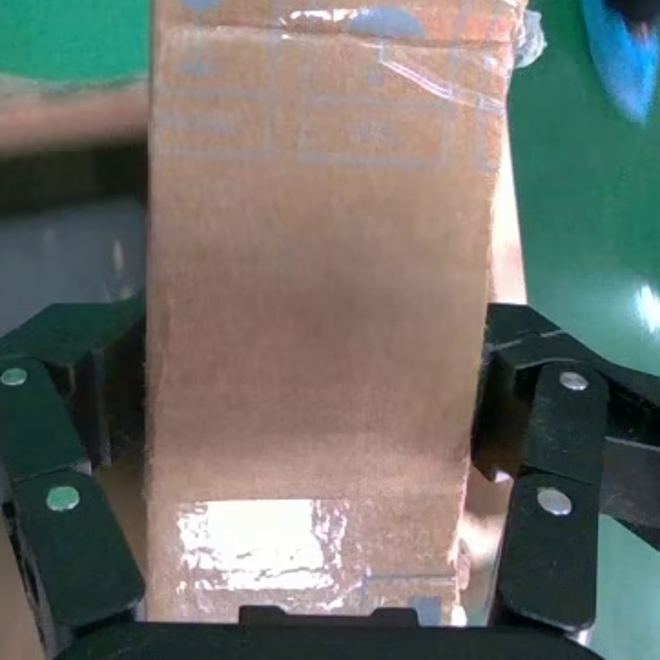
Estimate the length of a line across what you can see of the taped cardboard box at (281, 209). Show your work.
True size ≈ 5.1 cm
Opposite edges: (149, 207), (492, 213)
Size in the image = √((492 - 149)² + (213 - 207)²) = 343 px
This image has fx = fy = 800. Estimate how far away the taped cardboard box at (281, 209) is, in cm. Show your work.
Depth = focal length · true size / size in the image = 800 · 5.1 / 343 = 11.9 cm
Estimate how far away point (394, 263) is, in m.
0.119
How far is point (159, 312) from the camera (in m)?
0.116
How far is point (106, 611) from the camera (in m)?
0.073
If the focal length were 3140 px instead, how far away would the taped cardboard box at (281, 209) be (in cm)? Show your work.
Depth = focal length · true size / size in the image = 3140 · 5.1 / 343 = 46.7 cm
